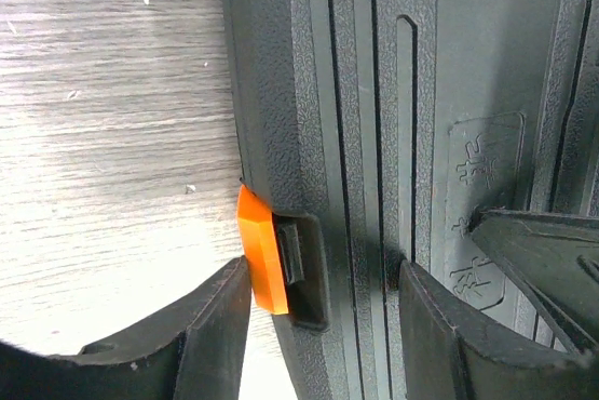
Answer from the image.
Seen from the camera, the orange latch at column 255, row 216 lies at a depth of 12.7 centimetres.
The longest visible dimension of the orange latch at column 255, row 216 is 4.1 centimetres.
